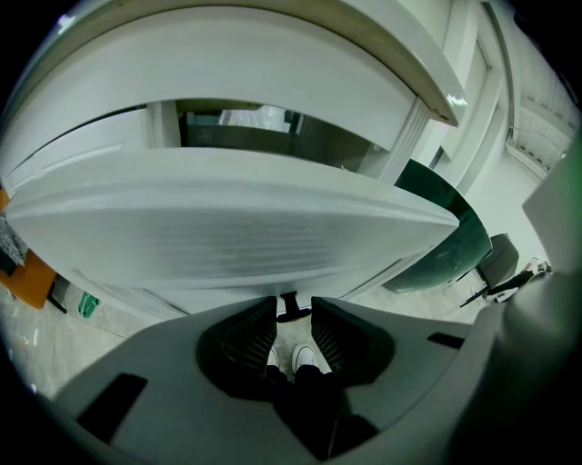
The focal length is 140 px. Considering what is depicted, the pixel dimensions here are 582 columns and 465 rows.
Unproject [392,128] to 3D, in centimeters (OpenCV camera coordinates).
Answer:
(13.2, -13.5, 13.1)

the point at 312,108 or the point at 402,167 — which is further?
the point at 402,167

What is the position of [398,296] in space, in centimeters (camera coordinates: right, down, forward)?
(74.8, 46.3, 76.5)

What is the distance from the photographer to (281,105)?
10.4cm

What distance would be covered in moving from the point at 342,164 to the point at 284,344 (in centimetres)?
61.8

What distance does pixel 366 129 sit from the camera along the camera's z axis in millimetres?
132

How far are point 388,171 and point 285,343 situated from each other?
617 mm

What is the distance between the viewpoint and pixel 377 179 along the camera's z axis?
188mm

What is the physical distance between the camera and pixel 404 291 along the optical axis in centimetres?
65.6

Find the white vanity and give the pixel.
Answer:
(228,226)

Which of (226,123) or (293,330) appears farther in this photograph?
(226,123)

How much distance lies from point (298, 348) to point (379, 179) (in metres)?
0.598

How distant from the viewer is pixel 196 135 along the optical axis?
38.9cm

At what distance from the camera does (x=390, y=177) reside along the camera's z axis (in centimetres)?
18.4

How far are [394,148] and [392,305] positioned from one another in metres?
0.994

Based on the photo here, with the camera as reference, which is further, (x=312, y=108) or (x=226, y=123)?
(x=226, y=123)

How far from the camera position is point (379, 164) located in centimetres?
17.9

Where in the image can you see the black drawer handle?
(288,306)

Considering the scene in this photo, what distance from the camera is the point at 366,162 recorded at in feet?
0.660
